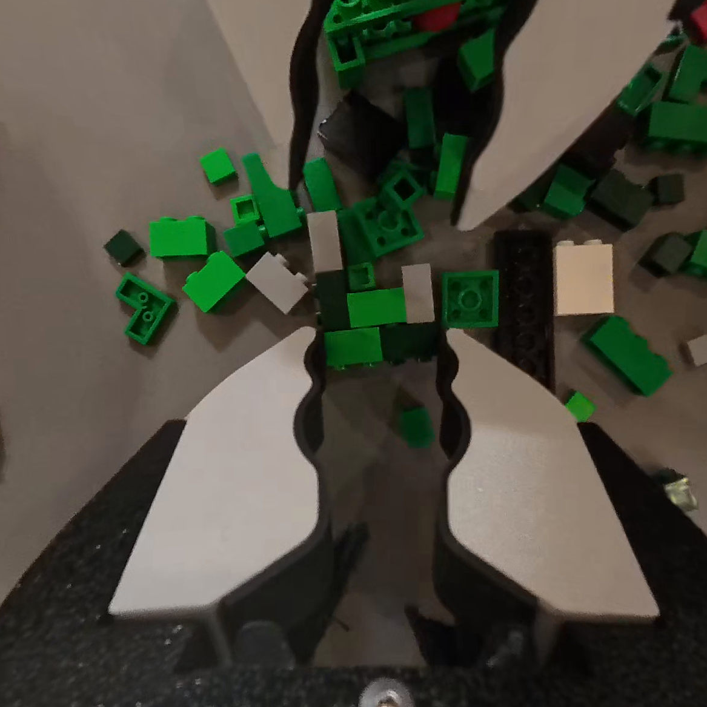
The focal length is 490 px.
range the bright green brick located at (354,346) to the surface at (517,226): 6.1 centimeters
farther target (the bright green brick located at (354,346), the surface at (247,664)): the bright green brick located at (354,346)
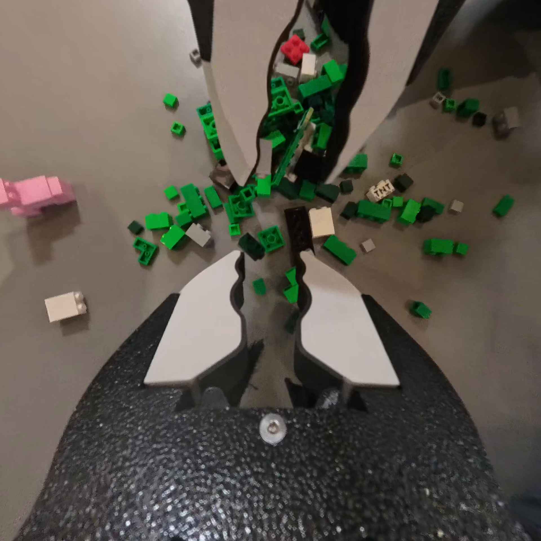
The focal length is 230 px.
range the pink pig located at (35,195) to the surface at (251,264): 15.1 centimeters
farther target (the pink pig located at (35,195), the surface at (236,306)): the pink pig located at (35,195)
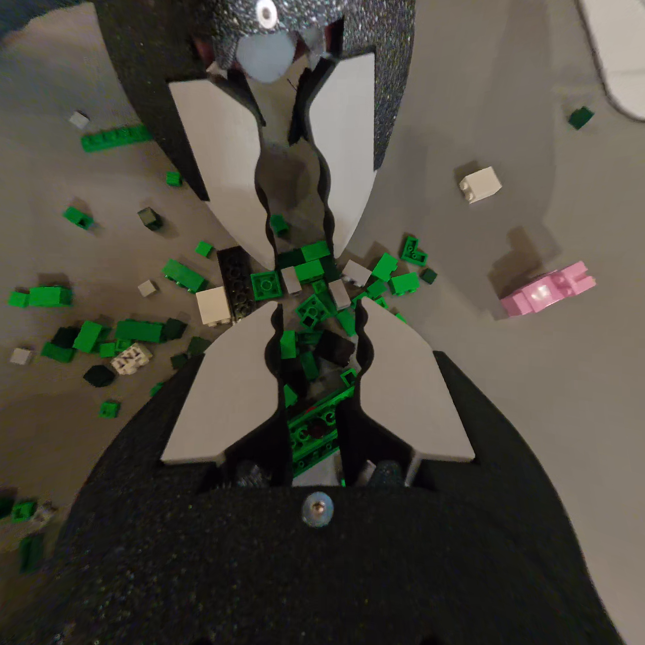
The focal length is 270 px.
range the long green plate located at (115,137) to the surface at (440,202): 21.4 centimeters
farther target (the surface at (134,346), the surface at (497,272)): the surface at (497,272)
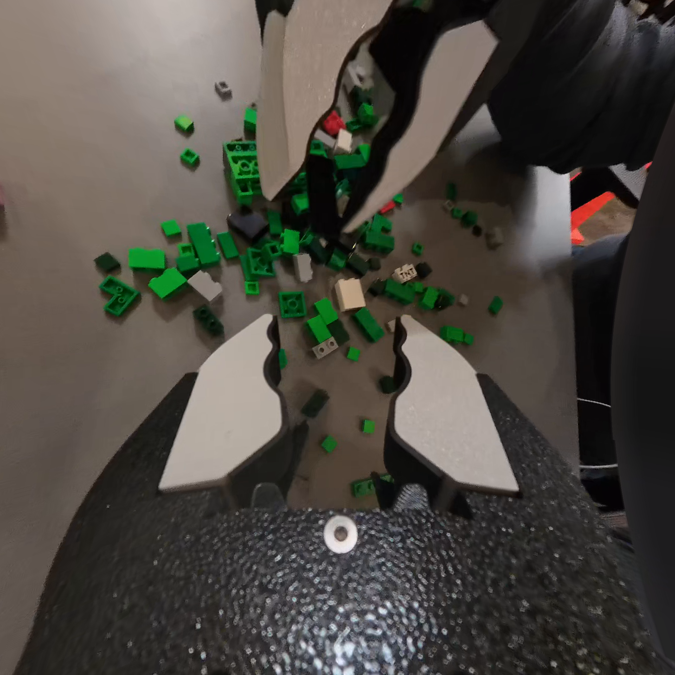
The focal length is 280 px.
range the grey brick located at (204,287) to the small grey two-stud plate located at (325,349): 7.8 centimeters
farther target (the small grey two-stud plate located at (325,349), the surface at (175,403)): the small grey two-stud plate located at (325,349)
